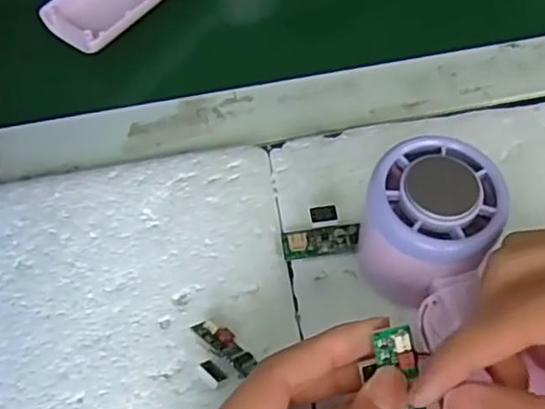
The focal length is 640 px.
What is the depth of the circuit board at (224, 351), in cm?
27.7
